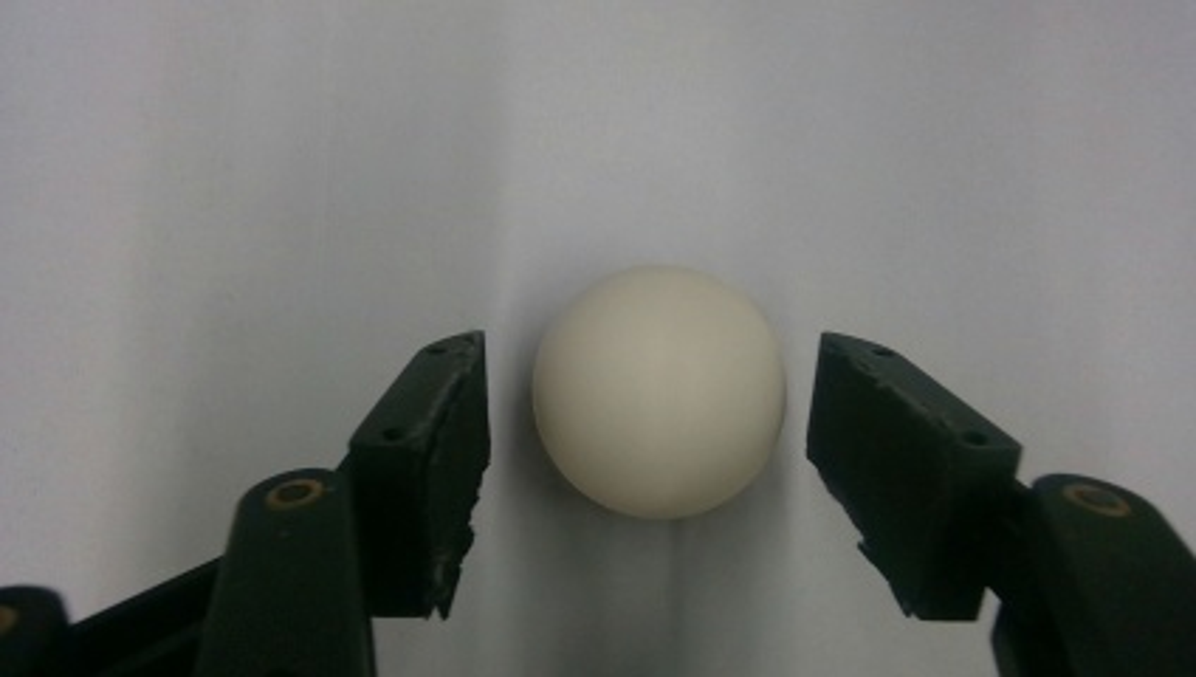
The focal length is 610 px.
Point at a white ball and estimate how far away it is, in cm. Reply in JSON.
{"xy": [658, 382], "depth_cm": 8.6}
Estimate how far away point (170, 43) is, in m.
0.140
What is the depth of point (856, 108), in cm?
13.0
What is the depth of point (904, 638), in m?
0.118
